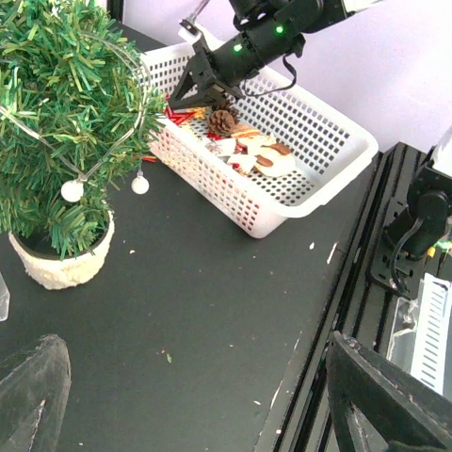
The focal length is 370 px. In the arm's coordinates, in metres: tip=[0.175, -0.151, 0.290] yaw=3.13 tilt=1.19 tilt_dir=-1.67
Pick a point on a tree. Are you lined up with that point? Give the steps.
Tree: at (61, 82)
Where the gripper would land, going straight down: below the picture
Error right in the picture ≈ -0.082 m
Error up in the picture ≈ 0.185 m
Picture right, in the arm's axes = (cos(yaw), sin(yaw)) = (cos(3.13), sin(3.13)) = (-1.000, 0.012)
Picture up, in the arm's axes = (-sin(yaw), cos(yaw)) = (-0.012, -1.000)
Move = error right · picture right + error up · picture up = -0.082 · (-1.000, 0.012) + 0.185 · (-0.012, -1.000) = (0.080, -0.186) m
Target = tip + move = (0.175, -0.151) + (0.080, -0.186) = (0.255, -0.337) m
Distance to move = √(0.080² + (-0.186)²) = 0.202 m
Lined up (within 0.02 m)? 0.202 ≥ 0.02, so no
